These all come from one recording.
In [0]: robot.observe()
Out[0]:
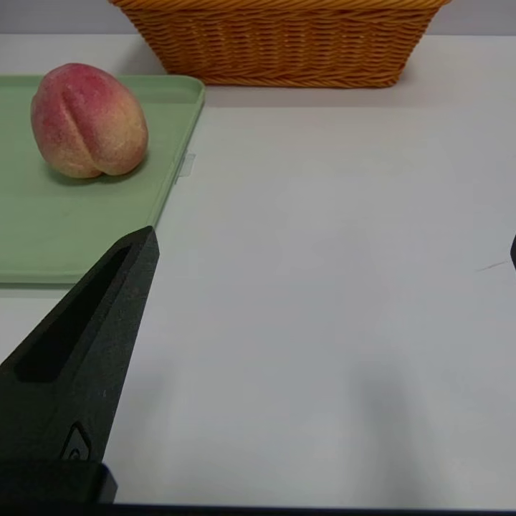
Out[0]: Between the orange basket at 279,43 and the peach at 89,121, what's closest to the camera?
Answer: peach
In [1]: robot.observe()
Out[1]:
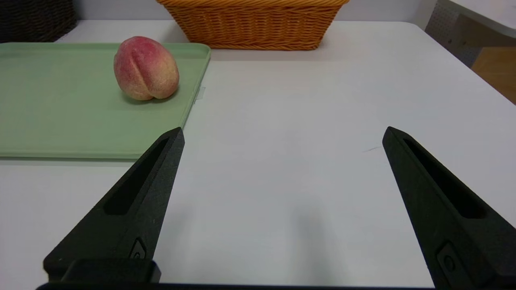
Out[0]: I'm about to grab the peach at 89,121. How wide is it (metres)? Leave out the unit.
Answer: 0.070
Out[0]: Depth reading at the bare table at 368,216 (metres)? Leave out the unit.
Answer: 0.302
